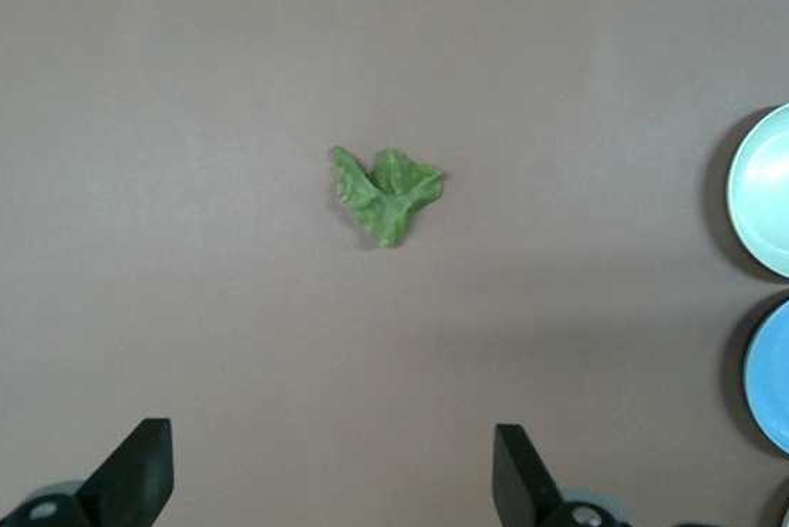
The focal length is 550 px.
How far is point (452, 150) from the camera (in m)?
0.61
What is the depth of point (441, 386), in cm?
61.2
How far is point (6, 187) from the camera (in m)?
0.61
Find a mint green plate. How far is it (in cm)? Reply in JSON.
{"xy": [774, 167], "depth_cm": 59.7}
